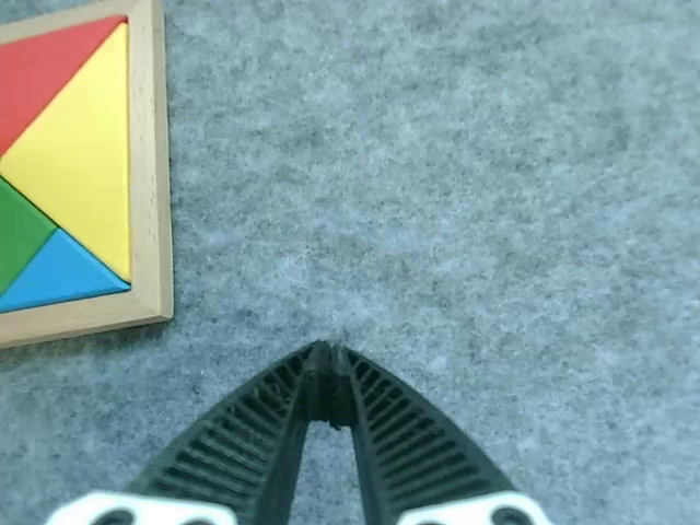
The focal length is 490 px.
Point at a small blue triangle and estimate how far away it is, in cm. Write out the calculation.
Pixel: (63, 272)
Edges: (53, 234), (65, 301)
Apparent size = sqrt((65 - 53)^2 + (301 - 234)^2) = 68 px
Actual size: about 2.2 cm
Depth = focal length * actual size / apparent size = 490 * 2.2 / 68 = 15.9 cm
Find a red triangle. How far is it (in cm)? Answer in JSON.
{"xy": [37, 65], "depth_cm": 17.3}
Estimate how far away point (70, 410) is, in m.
0.153
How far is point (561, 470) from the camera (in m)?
0.130
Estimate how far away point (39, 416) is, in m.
0.154
